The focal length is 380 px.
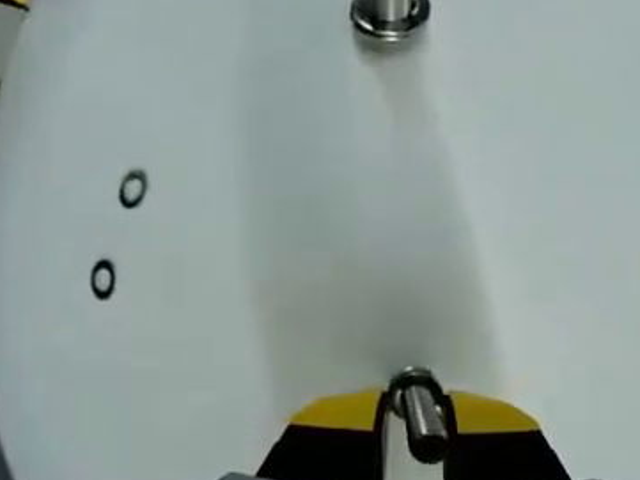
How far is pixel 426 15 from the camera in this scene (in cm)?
13.8

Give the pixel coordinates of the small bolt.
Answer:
[421,411]

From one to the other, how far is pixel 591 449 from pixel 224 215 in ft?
0.613

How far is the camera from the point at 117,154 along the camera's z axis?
0.177 metres

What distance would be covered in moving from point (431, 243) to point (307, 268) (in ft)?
0.160

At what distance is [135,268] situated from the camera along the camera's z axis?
16.2 cm

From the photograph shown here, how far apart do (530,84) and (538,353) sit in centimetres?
12.0

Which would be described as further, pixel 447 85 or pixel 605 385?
pixel 447 85

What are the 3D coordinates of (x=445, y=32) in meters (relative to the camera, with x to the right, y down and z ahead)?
(0.056, -0.101, 0.155)

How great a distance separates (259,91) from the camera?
6.53 inches

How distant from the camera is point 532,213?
0.133 meters

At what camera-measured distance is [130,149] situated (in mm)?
176

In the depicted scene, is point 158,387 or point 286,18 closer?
point 158,387

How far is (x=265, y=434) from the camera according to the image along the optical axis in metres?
0.139

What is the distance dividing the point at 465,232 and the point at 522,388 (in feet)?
0.219

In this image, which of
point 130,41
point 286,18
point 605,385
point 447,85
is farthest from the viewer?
point 130,41

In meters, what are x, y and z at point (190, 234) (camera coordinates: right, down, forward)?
(-0.057, -0.002, 0.159)

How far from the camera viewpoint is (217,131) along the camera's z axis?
0.166m
